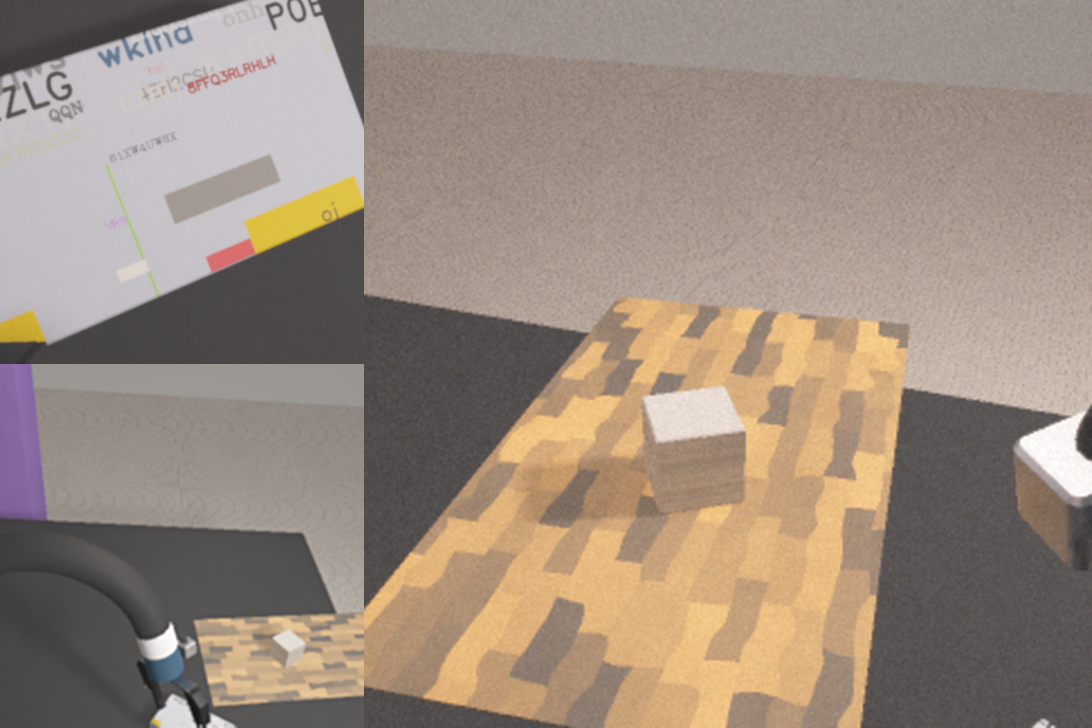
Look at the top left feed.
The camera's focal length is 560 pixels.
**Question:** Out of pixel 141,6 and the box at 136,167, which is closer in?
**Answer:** The box at 136,167 is nearer.

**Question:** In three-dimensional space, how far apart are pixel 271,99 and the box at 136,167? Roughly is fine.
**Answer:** Somewhere around 5 centimetres.

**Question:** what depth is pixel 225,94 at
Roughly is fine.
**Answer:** Pixel 225,94 sits about 19 centimetres away.

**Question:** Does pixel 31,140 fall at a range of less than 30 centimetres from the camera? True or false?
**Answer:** true

